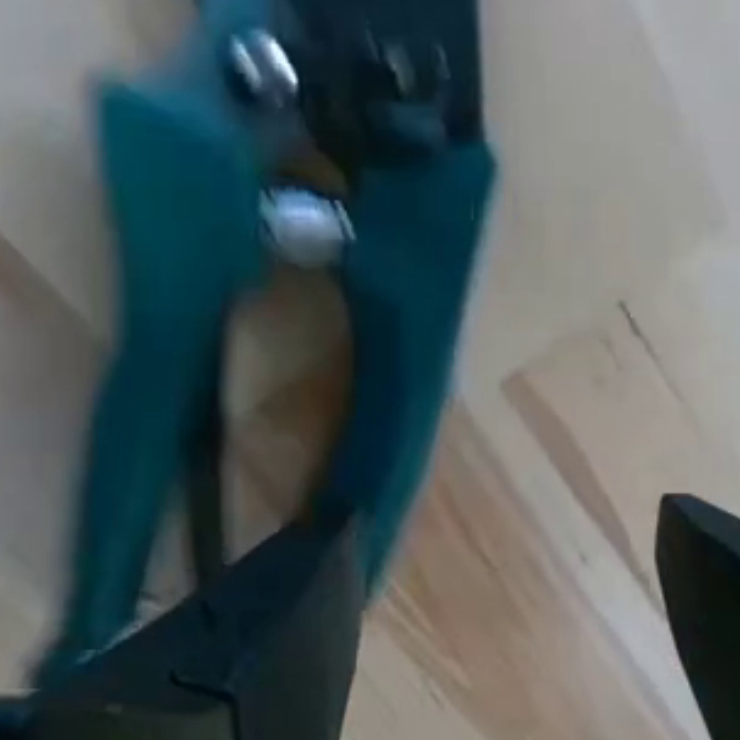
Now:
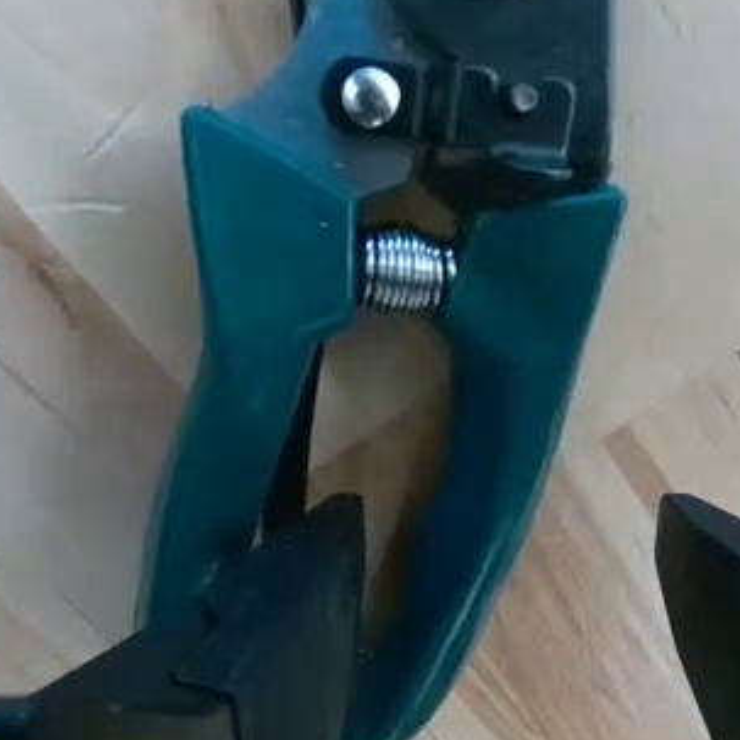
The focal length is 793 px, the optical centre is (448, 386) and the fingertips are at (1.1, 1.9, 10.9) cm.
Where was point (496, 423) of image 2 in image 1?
[393, 366]
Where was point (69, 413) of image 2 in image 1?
out of view
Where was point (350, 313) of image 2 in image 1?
[254, 268]
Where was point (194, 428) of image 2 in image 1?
[114, 384]
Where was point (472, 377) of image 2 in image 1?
[370, 328]
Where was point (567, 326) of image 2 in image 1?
[454, 279]
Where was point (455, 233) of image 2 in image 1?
[347, 191]
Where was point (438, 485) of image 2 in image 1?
[345, 426]
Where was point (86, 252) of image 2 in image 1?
[4, 209]
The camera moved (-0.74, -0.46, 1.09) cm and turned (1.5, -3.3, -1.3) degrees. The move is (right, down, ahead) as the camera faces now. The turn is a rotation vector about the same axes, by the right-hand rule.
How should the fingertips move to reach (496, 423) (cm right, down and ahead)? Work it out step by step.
Match in image 1: (393, 366)
Lens distortion: small
With the camera's turn undone = (393, 366) rotated by (-1.5, 3.3, 1.3) degrees = (439, 386)
Shift in x = 439 - 496 = -57 px
Pixels from centre = 439 - 448 = -9 px
Depth = (focal length · move right - pixels from centre · move ahead) / shift = (793 · (-0.74) - (-9) · 1.09) / (-57) = (-586.82 - (-9.81)) / (-57) = -577.01 / (-57) = 10.1 cm
Right of the camera = (x - centre x) · depth / focal length = (496 - 448) · 10.1 / 793 = 0.6 cm
Down from the camera = (y - centre y) · depth / focal length = (423 - 386) · 10.1 / 793 = 0.5 cm
Offset = (right, down, depth) - fingertips = (0.6, 0.5, 10.1) - (1.1, 1.9, 10.9) = (-0.5, -1.4, -0.8) cm
Is that point where the fingertips would close? maybe
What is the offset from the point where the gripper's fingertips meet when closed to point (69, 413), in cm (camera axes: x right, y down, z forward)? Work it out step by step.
Match in image 1: out of view, so can't triangulate
Depth by eye ≈ 10.5 cm
Right of the camera = (x - centre x) · depth / focal length = (69 - 448) · 10.5 / 793 = -5.0 cm
Down from the camera = (y - centre y) · depth / focal length = (413 - 386) · 10.5 / 793 = 0.4 cm
Offset = (right, down, depth) - fingertips = (-5.0, 0.4, 10.5) - (1.1, 1.9, 10.9) = (-6.1, -1.5, -0.4) cm
Is that point where the fingertips would close? no
